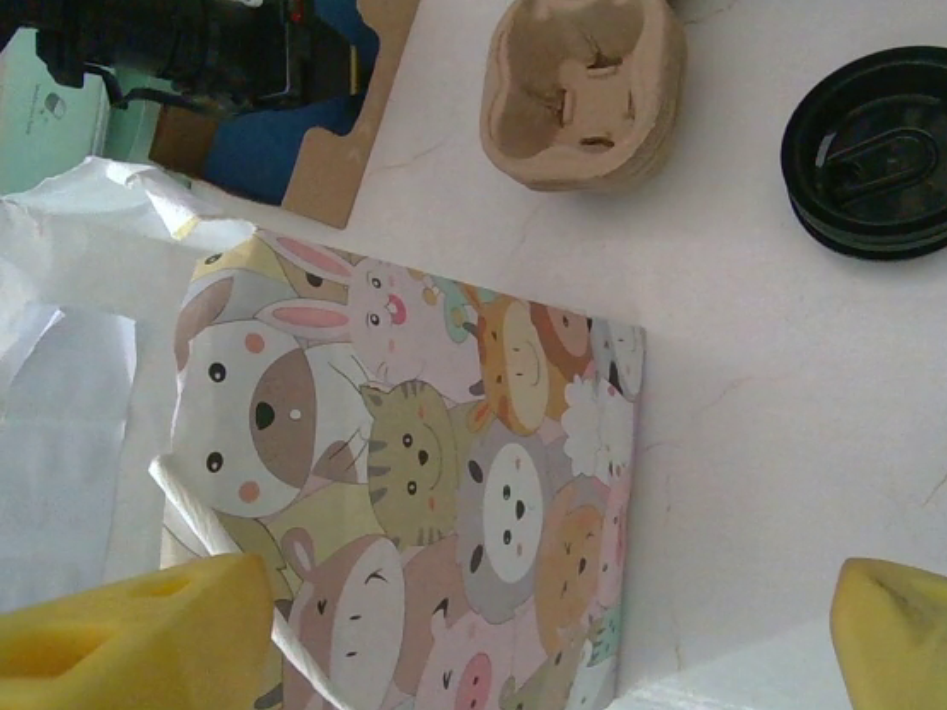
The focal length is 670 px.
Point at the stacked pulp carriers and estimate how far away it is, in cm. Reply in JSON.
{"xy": [580, 84], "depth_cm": 38.1}
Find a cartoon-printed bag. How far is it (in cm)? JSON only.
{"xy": [427, 451], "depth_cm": 21.5}
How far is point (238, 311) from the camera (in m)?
0.17
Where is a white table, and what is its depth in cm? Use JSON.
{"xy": [802, 400], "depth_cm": 33.2}
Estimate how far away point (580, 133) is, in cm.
37.9
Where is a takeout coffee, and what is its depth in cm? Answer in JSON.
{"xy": [900, 149], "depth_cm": 29.5}
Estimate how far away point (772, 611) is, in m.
0.33
